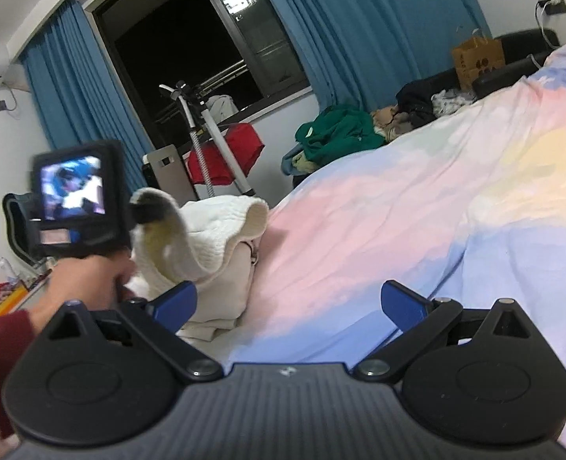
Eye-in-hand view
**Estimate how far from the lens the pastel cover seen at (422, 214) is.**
37.9 cm

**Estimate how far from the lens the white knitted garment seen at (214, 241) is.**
38.2 cm

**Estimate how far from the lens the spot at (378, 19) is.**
132.6 cm

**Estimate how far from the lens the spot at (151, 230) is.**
28.1 cm

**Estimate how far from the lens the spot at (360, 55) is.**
143.1 cm

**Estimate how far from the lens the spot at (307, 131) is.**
143.4 cm

